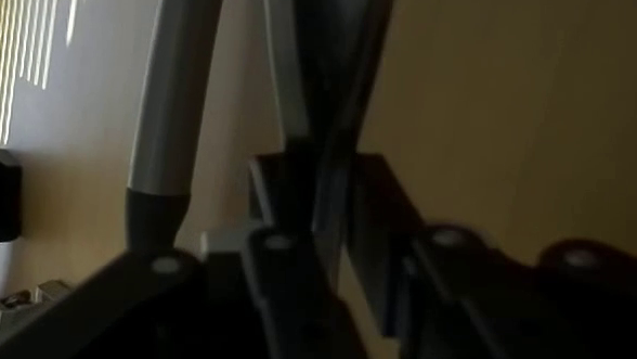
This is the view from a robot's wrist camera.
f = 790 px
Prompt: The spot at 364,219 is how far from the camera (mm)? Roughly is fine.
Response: 153mm

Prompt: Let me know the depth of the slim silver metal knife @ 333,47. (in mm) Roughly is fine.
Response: 157mm

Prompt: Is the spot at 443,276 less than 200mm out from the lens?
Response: Yes

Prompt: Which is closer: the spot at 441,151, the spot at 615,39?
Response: The spot at 615,39

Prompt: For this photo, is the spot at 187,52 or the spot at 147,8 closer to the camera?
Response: The spot at 187,52

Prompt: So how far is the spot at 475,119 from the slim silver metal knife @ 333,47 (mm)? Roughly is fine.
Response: 56mm

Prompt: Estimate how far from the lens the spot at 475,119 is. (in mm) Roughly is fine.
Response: 200mm

